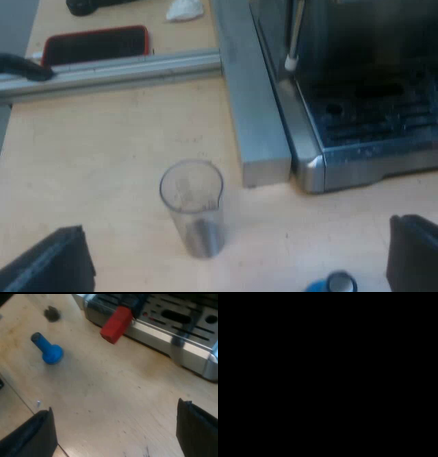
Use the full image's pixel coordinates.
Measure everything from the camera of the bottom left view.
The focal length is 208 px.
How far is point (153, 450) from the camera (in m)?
0.32
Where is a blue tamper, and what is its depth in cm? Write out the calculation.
Position in the image: (48, 348)
Edges: (30, 340), (60, 359)
Apparent size = √((60 − 30)² + (359 − 340)²) = 36 px
Physical size ≈ 7.4 cm
Depth = focal length × physical size ÷ apparent size = 208 × 7.4 ÷ 36 = 42.8 cm
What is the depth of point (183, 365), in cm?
36.8
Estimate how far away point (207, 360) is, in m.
0.32
